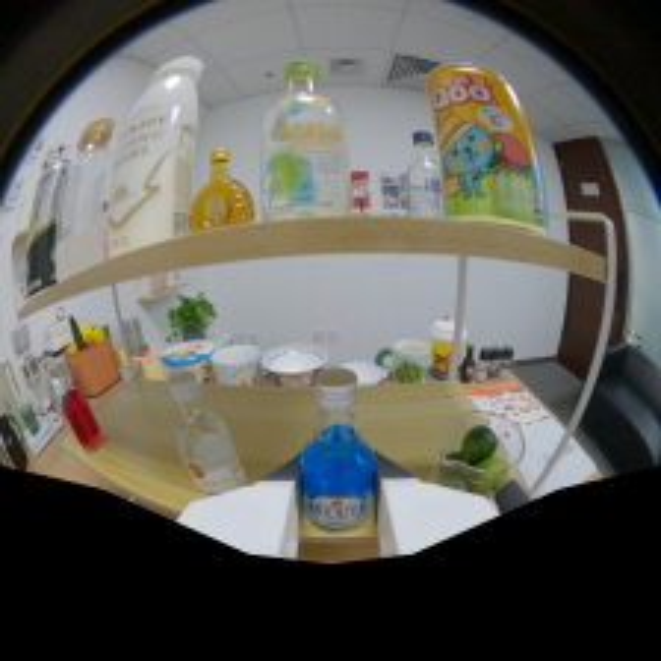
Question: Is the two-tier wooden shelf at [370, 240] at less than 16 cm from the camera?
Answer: yes

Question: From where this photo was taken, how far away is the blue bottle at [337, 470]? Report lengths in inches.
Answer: 3.9 in from the camera.

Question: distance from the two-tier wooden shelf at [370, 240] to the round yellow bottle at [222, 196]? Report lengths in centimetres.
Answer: 17.6 cm

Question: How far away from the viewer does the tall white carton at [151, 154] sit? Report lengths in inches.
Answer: I'd estimate 3.0 in.

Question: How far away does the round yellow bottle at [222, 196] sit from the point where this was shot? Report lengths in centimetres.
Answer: It's 18.1 cm away.

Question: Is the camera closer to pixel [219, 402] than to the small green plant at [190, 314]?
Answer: yes

